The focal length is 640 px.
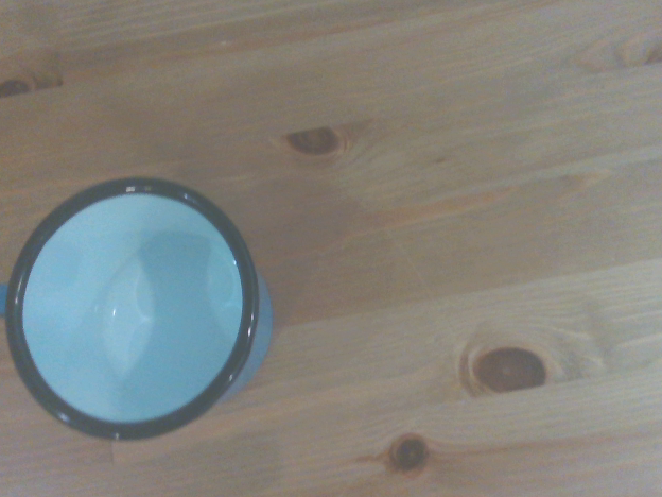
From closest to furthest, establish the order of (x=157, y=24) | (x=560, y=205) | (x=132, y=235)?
1. (x=132, y=235)
2. (x=560, y=205)
3. (x=157, y=24)

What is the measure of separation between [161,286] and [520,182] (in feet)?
0.589

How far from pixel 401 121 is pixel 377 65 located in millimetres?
32

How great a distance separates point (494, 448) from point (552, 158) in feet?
0.458

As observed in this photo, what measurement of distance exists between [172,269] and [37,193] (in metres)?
0.079

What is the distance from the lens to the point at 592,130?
31.5cm

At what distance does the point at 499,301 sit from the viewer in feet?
0.992

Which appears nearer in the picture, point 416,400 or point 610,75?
point 416,400

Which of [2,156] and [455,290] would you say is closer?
[455,290]

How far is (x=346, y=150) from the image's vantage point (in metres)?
0.319

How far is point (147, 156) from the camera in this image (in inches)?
12.72

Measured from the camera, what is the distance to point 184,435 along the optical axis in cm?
29.8

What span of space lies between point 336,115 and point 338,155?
0.069ft

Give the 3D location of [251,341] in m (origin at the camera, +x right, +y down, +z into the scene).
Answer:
(-0.028, 0.033, 0.227)

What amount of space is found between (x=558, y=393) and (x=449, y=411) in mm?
50

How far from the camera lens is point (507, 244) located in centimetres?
30.7

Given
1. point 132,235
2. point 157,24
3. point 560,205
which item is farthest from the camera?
point 157,24

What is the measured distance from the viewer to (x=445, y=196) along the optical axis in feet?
1.025

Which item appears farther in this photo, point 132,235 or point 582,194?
point 582,194

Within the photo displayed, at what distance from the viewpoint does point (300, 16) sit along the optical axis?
1.089 feet

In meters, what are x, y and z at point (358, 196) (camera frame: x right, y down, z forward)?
(0.013, -0.025, 0.315)

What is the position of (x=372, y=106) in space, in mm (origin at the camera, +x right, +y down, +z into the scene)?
(21, -71, 322)

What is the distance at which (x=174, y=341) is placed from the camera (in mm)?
301
